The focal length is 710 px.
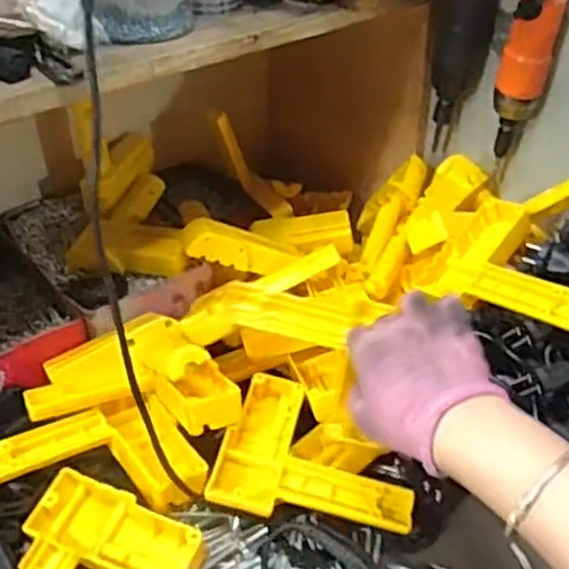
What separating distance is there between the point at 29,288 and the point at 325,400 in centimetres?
30.7

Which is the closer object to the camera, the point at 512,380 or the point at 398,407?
the point at 398,407

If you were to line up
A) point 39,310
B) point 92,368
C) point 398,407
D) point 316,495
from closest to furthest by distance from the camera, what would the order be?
point 398,407, point 316,495, point 92,368, point 39,310

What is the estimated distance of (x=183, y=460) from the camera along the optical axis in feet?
1.805

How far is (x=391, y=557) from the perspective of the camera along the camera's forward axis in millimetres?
533

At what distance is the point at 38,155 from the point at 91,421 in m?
0.333

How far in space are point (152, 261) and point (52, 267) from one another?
10.5cm

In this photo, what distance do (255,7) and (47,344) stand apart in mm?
333

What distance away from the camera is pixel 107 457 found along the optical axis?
56.5cm

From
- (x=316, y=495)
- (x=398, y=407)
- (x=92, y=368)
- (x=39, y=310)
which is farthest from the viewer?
(x=39, y=310)

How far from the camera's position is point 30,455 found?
53.3 cm

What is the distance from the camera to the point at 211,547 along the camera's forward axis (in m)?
0.511

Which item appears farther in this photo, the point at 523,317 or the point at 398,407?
the point at 523,317

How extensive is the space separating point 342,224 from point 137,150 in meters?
0.248

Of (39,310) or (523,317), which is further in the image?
(39,310)

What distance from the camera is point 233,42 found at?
20.97 inches

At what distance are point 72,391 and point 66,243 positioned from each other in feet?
0.677

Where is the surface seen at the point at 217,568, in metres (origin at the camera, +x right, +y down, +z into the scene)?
(-0.046, 0.198, 0.505)

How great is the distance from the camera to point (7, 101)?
44.5 centimetres

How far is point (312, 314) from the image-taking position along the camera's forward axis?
0.572 meters

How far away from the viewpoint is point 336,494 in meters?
0.518

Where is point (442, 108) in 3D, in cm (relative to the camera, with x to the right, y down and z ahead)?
(15.9, -17.7, 70.0)

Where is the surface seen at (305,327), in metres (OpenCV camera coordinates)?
(0.017, 0.034, 0.570)
